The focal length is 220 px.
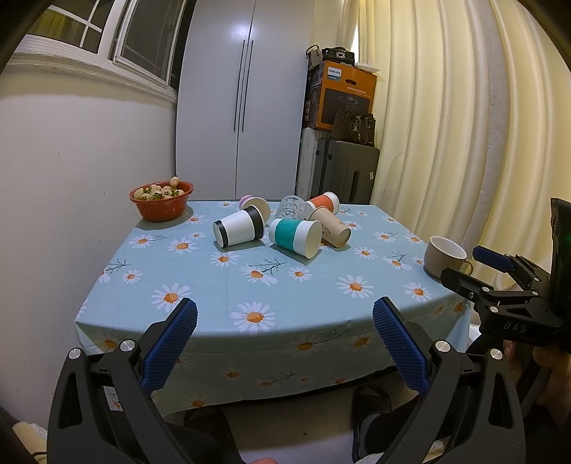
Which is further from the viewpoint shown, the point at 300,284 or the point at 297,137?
the point at 297,137

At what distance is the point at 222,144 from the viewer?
1.552 metres

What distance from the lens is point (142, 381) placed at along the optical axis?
5.3 centimetres

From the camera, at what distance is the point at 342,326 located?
0.294m

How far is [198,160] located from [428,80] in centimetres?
170.8

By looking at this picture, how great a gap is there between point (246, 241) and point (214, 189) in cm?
141.6

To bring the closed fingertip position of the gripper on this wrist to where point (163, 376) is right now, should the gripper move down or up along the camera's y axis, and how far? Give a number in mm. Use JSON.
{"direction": "down", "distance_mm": 22}

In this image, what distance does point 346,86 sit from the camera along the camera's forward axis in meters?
1.250

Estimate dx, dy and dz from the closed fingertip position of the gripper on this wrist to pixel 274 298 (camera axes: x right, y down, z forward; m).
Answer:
(-0.018, 0.055, 0.196)

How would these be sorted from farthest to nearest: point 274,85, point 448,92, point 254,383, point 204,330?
1. point 274,85
2. point 448,92
3. point 254,383
4. point 204,330

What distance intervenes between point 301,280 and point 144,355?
31.9 cm

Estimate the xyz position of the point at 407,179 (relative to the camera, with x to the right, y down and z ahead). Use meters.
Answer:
(0.723, -0.353, 1.143)

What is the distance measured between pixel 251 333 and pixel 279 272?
0.143 meters

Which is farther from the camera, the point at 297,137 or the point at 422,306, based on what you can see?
the point at 297,137

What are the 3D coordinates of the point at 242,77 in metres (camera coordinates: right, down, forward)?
(-0.334, -1.229, 1.324)

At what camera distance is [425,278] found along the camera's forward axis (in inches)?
15.76

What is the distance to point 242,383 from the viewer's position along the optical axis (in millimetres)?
318

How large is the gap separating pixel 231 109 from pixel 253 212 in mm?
1411

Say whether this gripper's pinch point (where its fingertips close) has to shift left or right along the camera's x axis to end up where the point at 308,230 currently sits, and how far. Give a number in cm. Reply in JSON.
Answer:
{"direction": "right", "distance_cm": 3.9}

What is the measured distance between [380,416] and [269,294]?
42.8cm

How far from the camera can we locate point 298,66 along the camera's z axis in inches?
53.38

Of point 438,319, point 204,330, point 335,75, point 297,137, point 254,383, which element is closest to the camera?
point 204,330

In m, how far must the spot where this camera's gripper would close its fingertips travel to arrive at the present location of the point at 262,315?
0.179

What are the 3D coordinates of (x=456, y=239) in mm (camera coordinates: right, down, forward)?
(807, 4, 817)

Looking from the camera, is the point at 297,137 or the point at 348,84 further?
the point at 297,137

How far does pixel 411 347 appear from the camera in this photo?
6.9cm

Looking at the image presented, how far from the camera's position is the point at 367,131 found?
1.282m
